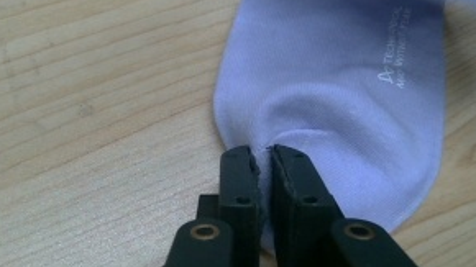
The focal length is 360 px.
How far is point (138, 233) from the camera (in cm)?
10.6
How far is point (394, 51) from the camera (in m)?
0.119
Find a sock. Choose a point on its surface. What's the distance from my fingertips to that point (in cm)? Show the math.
Where the fingertips would meet: at (257, 176), depth ≈ 11.2 cm
Sock: at (330, 90), depth ≈ 10.0 cm
Forward = object depth − fingertip depth = 10.0 − 11.2 = -1.2 cm
Right of the fingertips ≈ 1.9 cm
Down from the fingertips ≈ -2.5 cm
Distance = √(forward² + right² + down²) = √((-1.2)² + 1.9² + (-2.5)²) = 3.4 cm
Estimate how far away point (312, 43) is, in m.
0.116
